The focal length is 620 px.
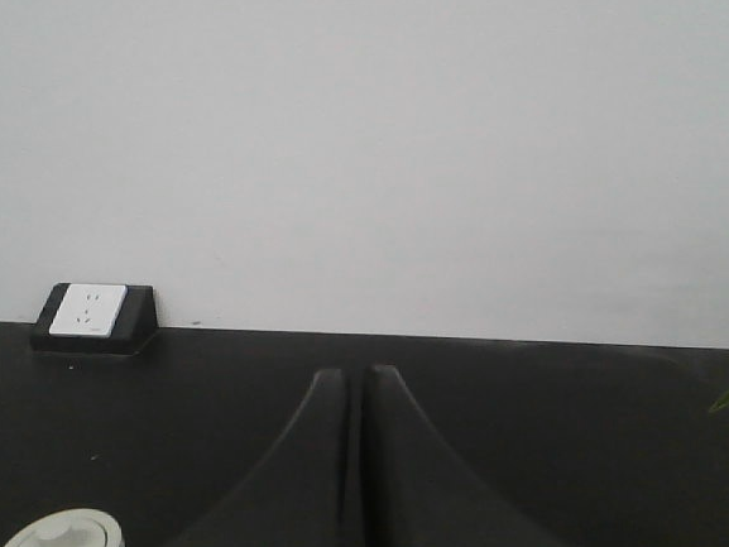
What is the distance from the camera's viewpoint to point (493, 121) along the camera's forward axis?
0.787 metres

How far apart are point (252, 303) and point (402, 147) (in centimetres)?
31.6

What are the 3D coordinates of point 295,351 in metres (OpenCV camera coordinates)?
(-0.095, 0.107, 0.859)

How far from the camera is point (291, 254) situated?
878 millimetres

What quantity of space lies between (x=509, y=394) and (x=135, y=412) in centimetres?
44.1

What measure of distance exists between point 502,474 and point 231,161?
51.0cm

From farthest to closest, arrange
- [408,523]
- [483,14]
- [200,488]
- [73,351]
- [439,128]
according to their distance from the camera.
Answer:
[73,351] → [439,128] → [483,14] → [200,488] → [408,523]

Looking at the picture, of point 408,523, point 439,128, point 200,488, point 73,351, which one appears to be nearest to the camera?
point 408,523

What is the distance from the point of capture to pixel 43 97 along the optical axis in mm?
811

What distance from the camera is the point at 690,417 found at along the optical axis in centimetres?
73.1

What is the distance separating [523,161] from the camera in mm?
805

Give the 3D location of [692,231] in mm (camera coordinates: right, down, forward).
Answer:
(431, -55, 833)

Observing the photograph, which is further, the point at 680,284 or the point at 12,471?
the point at 680,284

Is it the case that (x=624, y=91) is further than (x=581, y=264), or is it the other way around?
(x=581, y=264)

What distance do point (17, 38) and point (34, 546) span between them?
0.635m

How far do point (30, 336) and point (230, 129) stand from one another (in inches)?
15.52

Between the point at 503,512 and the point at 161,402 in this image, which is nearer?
the point at 503,512

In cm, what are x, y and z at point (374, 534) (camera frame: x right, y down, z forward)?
(0.1, 3.6, 8.8)

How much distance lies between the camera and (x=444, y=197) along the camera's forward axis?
0.832 metres

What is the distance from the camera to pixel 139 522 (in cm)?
56.4

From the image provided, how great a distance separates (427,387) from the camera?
781 mm

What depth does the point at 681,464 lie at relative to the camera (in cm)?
65.4

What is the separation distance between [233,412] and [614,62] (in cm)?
61.1
